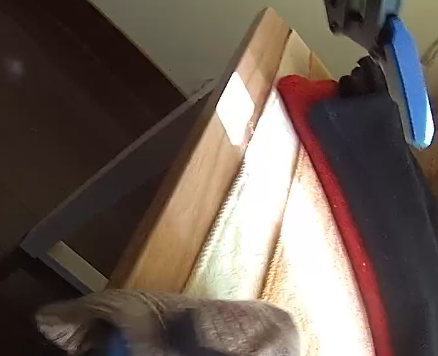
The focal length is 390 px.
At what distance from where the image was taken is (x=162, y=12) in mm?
1057

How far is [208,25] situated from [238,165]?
3.053 ft

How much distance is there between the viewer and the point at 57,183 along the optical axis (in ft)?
2.97

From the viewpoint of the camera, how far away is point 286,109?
32.3cm

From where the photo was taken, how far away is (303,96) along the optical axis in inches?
12.75

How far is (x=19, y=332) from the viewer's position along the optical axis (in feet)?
2.26

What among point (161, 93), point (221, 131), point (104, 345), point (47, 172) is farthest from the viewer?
point (161, 93)

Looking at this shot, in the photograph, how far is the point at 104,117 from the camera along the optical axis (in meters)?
1.11

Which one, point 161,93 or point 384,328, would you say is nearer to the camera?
point 384,328

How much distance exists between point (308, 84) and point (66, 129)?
82.2 centimetres

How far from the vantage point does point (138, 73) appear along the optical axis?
3.936ft

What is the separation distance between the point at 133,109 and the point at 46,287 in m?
0.64

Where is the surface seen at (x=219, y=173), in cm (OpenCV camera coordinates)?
(0.0, -0.3, 22.1)

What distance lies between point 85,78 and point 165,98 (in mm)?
272

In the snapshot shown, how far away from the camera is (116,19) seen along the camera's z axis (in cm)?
109.2

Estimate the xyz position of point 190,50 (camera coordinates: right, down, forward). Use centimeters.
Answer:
(-7.6, -38.6, 112.6)

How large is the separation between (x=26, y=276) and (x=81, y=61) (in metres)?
0.70

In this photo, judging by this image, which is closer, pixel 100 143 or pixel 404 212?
pixel 404 212

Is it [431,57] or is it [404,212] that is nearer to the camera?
[404,212]

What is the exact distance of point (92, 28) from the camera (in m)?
1.11

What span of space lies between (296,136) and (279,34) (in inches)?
6.01

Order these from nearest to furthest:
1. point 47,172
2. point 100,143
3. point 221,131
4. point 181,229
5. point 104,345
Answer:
point 104,345 → point 181,229 → point 221,131 → point 47,172 → point 100,143

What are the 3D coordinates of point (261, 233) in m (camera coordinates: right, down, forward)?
(0.026, 0.032, 0.228)
